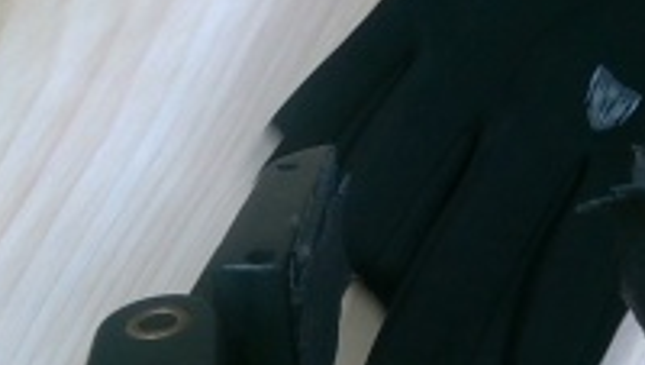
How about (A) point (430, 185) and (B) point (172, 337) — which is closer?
(B) point (172, 337)

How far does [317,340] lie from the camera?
9.0cm

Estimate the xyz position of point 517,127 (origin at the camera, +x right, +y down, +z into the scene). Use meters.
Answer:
(0.053, -0.015, 0.184)

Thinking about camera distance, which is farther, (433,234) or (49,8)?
(49,8)

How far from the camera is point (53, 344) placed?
18.9cm

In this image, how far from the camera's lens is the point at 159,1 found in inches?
8.56

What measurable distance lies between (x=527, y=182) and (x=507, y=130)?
0.050 ft

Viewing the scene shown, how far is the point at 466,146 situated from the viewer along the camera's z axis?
18.5cm

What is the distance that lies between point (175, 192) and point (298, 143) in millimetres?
37

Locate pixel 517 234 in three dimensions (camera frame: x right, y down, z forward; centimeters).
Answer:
(5.1, 1.3, 17.6)

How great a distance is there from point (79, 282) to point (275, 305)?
12.7cm

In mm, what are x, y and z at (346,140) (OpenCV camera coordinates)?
(7, -11, 189)

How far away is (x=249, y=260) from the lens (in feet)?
0.27

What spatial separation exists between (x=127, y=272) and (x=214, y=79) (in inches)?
2.34

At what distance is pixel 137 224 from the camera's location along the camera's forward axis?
19.8cm

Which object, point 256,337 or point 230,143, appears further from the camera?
point 230,143

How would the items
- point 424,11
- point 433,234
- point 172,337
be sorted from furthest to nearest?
point 424,11, point 433,234, point 172,337

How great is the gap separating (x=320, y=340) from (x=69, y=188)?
0.429ft

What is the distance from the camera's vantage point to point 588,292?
0.576 ft

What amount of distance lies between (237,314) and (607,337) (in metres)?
0.13

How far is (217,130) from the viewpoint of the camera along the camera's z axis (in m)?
0.20

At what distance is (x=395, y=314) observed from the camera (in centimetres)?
17.5

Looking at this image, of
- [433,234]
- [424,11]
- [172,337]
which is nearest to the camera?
[172,337]
